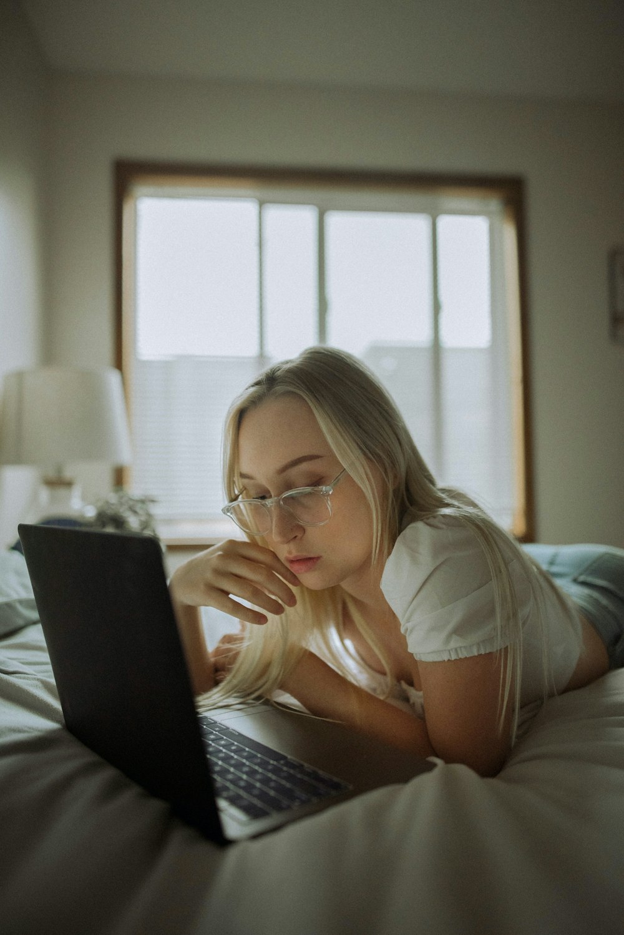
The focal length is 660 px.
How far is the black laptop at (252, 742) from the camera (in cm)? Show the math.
Edges: (18, 526), (351, 797)
Physical size: about 38.1 cm
Size in the image = sqrt((351 - 18)^2 + (797 - 526)^2) = 429 px
Depth = focal length * physical size / size in the image = 660 * 38.1 / 429 = 58.6 cm
